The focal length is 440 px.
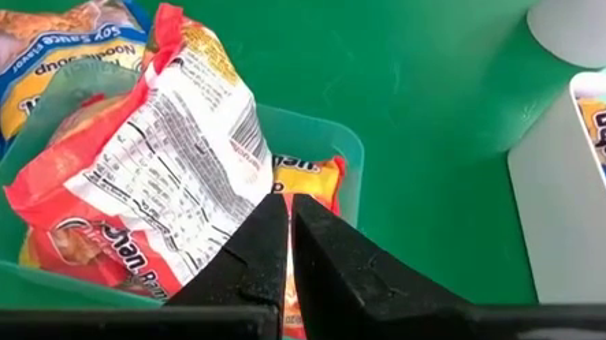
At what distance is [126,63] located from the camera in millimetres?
286

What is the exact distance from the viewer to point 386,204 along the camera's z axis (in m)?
0.330

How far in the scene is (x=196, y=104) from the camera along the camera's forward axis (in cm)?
17.8

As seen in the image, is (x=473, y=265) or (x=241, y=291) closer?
(x=241, y=291)

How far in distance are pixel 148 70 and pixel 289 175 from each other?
4.60 inches

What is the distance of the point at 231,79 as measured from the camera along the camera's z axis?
7.64 inches

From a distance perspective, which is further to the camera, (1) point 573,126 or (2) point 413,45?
(2) point 413,45

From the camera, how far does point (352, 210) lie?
259 mm

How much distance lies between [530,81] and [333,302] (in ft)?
1.387

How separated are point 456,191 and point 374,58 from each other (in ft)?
0.451

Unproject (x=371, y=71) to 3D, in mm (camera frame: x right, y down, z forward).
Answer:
(59, -86, 391)

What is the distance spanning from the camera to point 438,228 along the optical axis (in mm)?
330

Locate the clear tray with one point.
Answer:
(326, 152)

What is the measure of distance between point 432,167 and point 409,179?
25 mm

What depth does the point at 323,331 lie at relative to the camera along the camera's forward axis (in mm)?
80

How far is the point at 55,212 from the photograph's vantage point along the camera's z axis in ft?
0.497

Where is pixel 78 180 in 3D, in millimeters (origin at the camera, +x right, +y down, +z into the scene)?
(-80, 4, 150)

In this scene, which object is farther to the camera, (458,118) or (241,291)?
(458,118)
